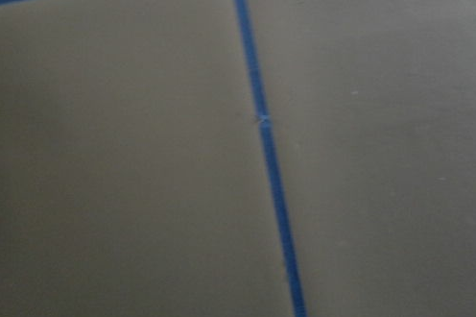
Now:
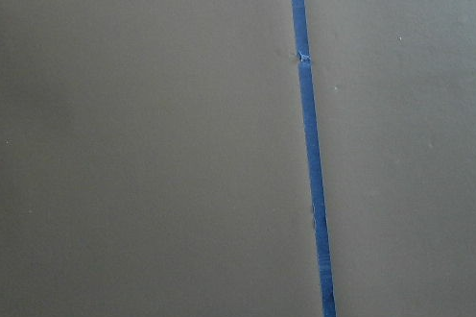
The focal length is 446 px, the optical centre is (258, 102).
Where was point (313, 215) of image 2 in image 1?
[285, 271]
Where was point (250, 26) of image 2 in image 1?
[209, 93]
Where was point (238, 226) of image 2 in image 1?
[212, 288]
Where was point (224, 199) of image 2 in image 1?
[196, 262]
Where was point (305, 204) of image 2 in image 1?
[276, 261]
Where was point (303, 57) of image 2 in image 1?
[263, 117]
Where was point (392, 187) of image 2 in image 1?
[360, 238]
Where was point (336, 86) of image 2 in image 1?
[296, 144]
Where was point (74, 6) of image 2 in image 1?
[37, 87]
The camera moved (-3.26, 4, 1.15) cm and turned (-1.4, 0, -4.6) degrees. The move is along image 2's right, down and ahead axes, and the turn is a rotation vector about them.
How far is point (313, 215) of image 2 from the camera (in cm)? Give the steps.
Match in image 1: (285, 271)
Lens distortion: small
With the camera's turn undone = (285, 271) rotated by (1.4, 0, 4.6) degrees = (272, 260)
Disparity in y = 260 − 215 = 45 px
Pixels from centre = 260 − 102 = 158 px
Depth = (focal length × move down − pixels from centre × move ahead) / disparity = (446 × 4 − 158 × 1.15) / 45 = (1784 − 181.7) / 45 = 1602.3 / 45 = 35.6 cm
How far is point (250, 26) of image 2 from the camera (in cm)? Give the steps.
Match in image 1: (209, 93)
Lens distortion: small
With the camera's turn undone = (209, 93) rotated by (1.4, 0, 4.6) degrees = (210, 78)
Disparity in y = 78 − 26 = 52 px
Pixels from centre = 78 − 102 = -24 px
Depth = (focal length × move down − pixels from centre × move ahead) / disparity = (446 × 4 − (-24) × 1.15) / 52 = (1784 − (-27.6)) / 52 = 1811.6 / 52 = 34.8 cm
